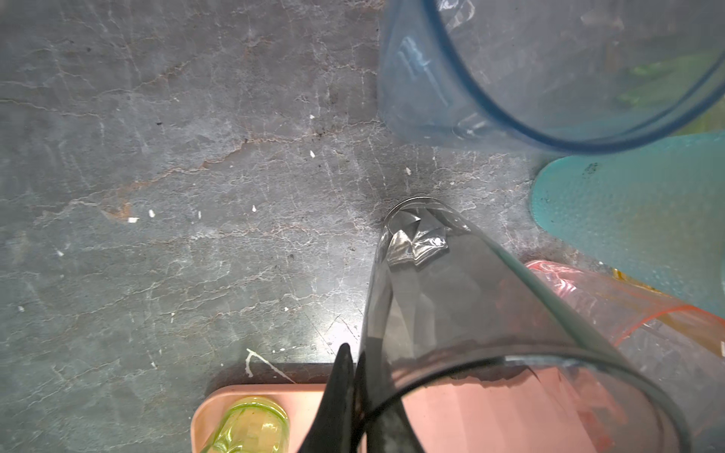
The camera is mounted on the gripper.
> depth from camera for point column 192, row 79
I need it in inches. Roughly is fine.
about 7 in
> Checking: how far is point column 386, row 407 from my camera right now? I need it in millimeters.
about 62 mm
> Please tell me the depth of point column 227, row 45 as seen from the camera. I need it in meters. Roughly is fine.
about 0.17 m
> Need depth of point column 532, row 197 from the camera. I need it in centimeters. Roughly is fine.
about 20 cm
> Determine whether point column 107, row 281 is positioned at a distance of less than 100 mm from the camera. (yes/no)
no
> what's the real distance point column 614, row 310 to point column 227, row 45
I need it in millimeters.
about 274 mm
